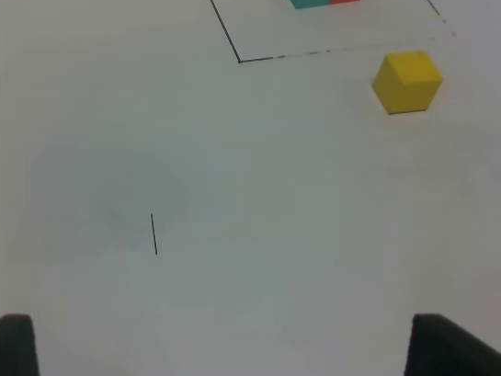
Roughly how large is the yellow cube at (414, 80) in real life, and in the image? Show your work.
True size ≈ 6.1 cm
Edge pixels: (373, 85), (442, 78)
Size in pixels = √((442 - 373)² + (85 - 78)²) = 69 px
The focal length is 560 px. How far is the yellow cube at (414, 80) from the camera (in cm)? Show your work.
Distance = focal length · true size / size in pixels = 560 · 6.1 / 69 = 49.5 cm
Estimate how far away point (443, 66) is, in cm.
55.7
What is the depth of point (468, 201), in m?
0.460
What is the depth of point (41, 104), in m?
0.487
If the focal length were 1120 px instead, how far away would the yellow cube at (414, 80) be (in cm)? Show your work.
Distance = focal length · true size / size in pixels = 1120 · 6.1 / 69 = 99.0 cm
